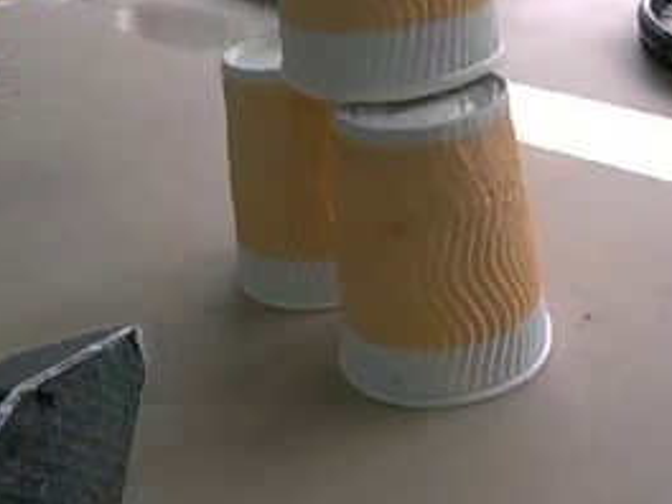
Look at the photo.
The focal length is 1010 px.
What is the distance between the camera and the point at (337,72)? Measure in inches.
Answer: I'd say 10.4 inches.
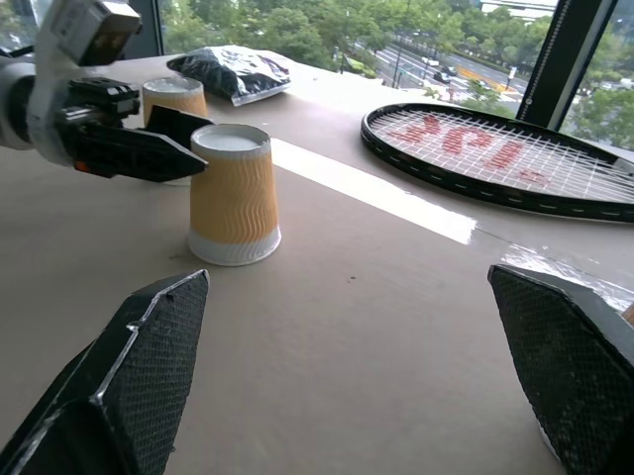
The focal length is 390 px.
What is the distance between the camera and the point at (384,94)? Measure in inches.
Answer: I'd say 26.8 inches.
